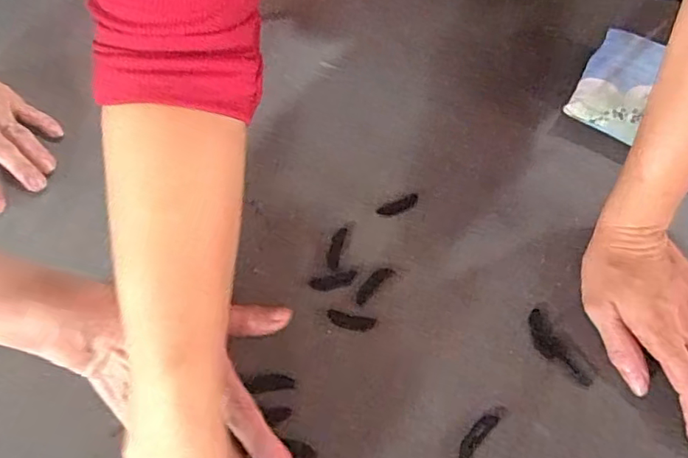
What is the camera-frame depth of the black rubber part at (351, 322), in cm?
39.6
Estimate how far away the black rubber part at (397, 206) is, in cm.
44.8
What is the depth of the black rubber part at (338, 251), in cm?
42.9
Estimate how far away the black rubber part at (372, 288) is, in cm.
41.2
